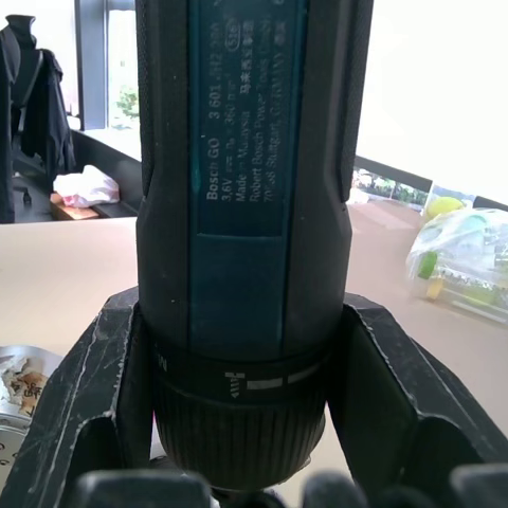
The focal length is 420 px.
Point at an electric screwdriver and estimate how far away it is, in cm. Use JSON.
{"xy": [251, 84], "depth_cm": 5.8}
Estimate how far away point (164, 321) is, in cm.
7.1
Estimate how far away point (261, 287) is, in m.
0.064
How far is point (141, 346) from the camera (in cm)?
7.3
